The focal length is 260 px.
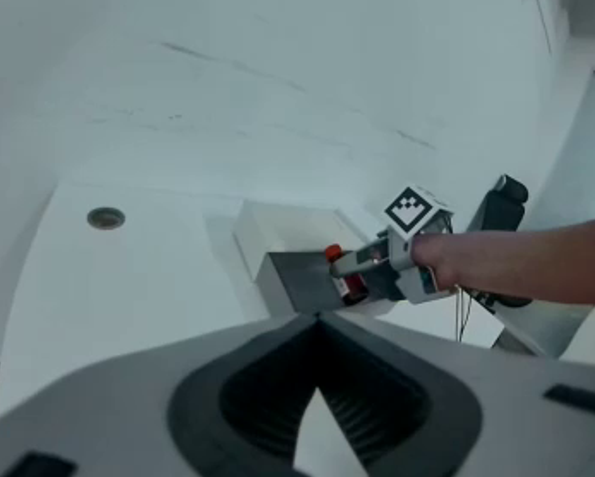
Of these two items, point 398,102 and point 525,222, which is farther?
point 525,222

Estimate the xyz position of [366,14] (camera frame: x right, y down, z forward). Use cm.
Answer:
(16.4, -53.5, 46.7)

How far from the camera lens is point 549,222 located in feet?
5.26

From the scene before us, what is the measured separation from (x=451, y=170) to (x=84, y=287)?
1.38m

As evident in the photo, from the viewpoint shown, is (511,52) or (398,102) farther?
(511,52)

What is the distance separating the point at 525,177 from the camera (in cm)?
171.4

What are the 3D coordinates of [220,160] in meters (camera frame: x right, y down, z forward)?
(-0.177, -0.173, 0.555)

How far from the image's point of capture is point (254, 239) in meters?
0.44

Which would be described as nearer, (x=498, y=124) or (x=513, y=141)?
(x=498, y=124)

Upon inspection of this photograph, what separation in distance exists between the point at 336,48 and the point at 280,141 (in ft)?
0.87

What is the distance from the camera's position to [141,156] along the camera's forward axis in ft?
1.53

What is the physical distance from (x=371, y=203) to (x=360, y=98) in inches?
16.14

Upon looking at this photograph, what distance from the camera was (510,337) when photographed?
5.915 feet

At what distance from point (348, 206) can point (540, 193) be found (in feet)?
6.67

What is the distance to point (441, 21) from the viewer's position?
0.56 m

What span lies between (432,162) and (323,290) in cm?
89.0

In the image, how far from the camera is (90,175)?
0.44m

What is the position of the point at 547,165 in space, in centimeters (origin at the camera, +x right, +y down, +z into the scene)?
(208.2, -51.5, 155.3)

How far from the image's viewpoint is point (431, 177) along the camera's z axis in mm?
1053

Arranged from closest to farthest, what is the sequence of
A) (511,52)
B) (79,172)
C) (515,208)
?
(79,172) → (511,52) → (515,208)

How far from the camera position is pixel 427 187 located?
1.08m

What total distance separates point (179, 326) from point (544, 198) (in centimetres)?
258.2

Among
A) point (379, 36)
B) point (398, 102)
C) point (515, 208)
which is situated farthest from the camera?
point (515, 208)
